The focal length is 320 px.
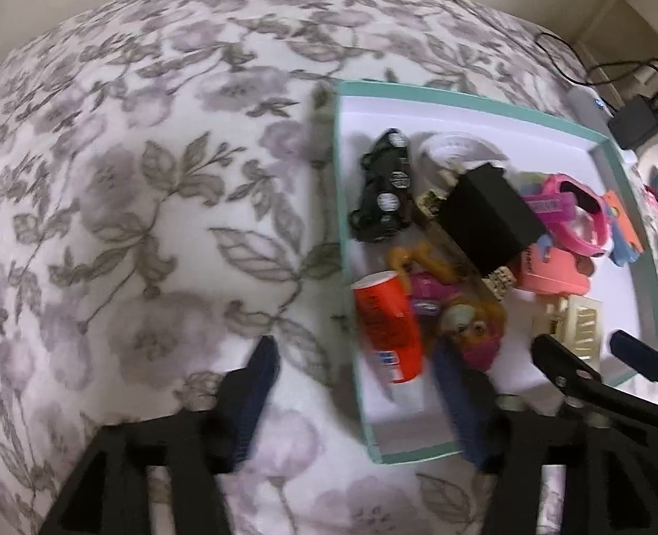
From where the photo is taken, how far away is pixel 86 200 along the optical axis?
0.182 metres

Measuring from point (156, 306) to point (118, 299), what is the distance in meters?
0.030

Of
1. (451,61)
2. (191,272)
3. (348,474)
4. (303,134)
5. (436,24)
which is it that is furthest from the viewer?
(436,24)

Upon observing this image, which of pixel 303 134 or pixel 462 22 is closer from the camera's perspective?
pixel 303 134

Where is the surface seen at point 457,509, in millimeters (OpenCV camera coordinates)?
(76, 152, 142)

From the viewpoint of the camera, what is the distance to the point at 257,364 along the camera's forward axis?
0.322 feet

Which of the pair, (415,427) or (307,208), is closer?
(415,427)

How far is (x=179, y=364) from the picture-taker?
15.9 centimetres

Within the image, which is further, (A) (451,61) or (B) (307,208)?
(A) (451,61)

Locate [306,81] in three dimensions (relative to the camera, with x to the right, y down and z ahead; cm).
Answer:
(-2.1, -14.9, 22.3)

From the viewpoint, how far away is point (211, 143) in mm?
201

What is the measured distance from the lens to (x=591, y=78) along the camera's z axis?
31.4 cm

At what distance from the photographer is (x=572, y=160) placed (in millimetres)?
230

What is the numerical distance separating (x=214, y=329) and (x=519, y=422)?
0.153 meters

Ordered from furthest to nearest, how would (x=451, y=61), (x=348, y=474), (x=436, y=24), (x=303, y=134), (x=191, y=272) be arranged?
(x=436, y=24)
(x=451, y=61)
(x=303, y=134)
(x=191, y=272)
(x=348, y=474)

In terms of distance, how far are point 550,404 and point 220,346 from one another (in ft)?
0.711

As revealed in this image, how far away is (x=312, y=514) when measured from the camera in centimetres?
13.9

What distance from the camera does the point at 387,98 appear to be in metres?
0.202

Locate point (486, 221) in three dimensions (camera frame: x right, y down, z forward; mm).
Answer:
(78, -23, 143)

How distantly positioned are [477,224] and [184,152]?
19.6 cm

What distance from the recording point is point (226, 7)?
25.8cm

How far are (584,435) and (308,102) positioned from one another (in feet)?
0.827

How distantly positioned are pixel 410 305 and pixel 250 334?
8.7 cm
